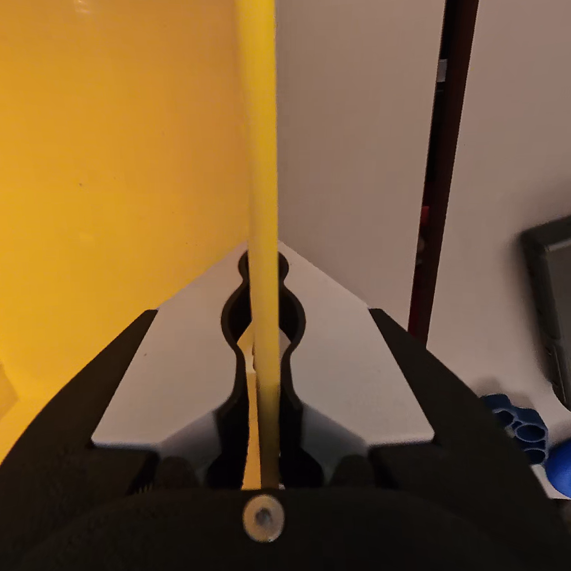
Of pixel (12, 391) and pixel (36, 23), the more remote from the camera is pixel (12, 391).
Pixel (365, 200) lies at roughly 6.3 in from the camera.
The z-distance from the camera to pixel (195, 289) is 4.0 in.
